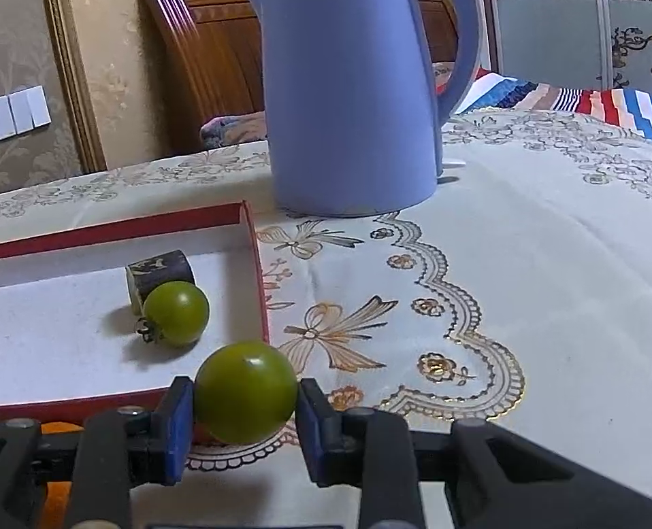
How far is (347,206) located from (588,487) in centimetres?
34.6

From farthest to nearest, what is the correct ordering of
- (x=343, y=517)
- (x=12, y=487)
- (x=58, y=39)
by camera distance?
(x=58, y=39) > (x=343, y=517) > (x=12, y=487)

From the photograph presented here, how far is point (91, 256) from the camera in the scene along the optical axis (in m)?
0.338

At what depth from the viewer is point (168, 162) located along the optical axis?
0.631m

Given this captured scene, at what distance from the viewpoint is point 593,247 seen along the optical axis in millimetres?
314

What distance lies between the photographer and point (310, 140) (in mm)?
392

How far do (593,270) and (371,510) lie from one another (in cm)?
27.7

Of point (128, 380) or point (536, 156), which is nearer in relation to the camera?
point (128, 380)

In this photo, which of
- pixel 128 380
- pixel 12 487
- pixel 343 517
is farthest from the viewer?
pixel 128 380

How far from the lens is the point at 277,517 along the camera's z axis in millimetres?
160

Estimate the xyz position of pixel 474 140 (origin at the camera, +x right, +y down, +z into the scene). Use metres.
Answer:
(0.181, -0.147, 0.581)

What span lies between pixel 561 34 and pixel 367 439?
3.635 metres

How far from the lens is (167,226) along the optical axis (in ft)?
1.123

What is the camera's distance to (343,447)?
3.85 inches

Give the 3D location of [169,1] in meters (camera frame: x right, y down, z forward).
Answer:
(-0.374, -0.672, 1.121)

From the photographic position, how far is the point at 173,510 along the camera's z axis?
16.3 cm

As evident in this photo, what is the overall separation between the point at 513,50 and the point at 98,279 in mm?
3605

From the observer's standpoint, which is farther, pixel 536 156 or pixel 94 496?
pixel 536 156

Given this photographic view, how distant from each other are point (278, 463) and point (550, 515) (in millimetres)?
140

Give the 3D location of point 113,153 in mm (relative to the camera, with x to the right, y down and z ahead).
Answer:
(-513, -275, 1141)

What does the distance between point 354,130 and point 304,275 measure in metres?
0.132

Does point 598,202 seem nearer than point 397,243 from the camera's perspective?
No

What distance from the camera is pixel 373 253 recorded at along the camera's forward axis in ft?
1.102
